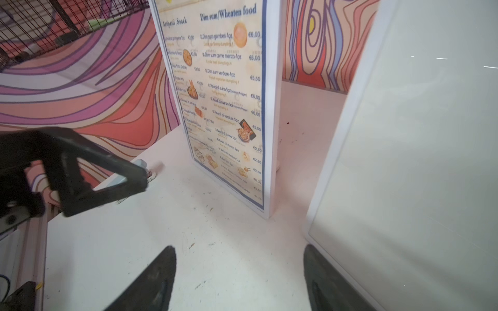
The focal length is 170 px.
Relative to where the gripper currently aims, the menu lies 1.3 in to the left and 4.6 in up.
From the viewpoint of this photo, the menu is 8.0 in away.
